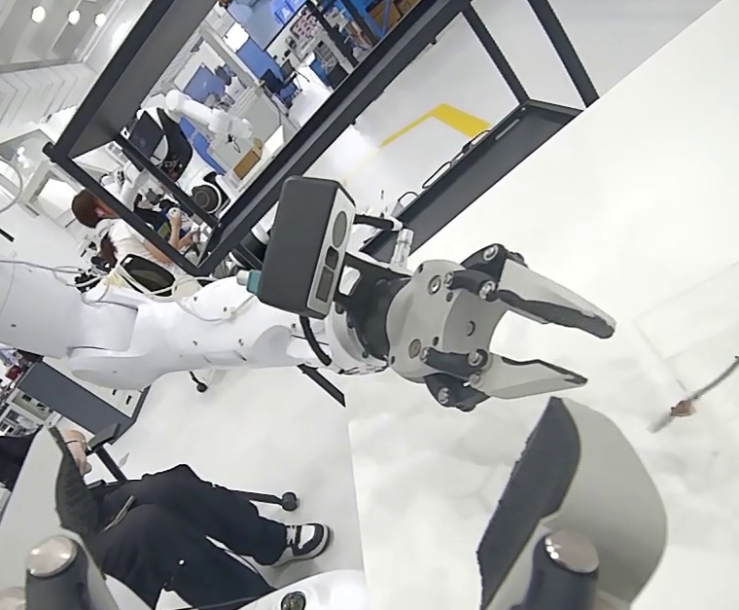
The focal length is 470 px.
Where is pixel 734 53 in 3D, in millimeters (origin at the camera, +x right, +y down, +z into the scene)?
(338, -232, 481)

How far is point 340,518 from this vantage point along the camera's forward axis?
4.284ft

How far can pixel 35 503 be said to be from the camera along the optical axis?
3.10 inches

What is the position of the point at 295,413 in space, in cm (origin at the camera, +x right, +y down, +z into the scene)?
(-31.3, 46.1, 185.0)

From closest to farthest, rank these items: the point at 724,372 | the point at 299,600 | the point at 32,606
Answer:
the point at 32,606, the point at 724,372, the point at 299,600

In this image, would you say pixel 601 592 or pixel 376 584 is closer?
pixel 601 592

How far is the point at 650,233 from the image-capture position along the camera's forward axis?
0.396 metres

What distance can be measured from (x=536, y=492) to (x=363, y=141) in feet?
12.396

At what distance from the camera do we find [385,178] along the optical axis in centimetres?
281.4

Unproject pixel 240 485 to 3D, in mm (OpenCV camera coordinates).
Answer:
(-518, 731, 1739)

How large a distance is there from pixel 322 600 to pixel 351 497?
2.267 ft

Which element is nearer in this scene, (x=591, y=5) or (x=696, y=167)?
(x=696, y=167)

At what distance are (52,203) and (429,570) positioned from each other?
527.7 cm

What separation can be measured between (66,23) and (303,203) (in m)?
6.469

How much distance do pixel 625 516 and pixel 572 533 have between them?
0.038ft

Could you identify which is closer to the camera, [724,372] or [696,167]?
[724,372]

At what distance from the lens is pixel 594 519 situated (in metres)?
0.078

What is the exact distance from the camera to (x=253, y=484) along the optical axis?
168.1 cm

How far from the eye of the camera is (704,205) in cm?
38.0

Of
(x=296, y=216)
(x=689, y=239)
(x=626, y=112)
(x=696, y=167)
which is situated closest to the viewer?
(x=296, y=216)

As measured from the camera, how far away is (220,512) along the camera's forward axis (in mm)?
1052

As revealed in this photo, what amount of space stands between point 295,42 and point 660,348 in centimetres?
423.9

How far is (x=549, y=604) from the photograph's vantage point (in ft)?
0.217
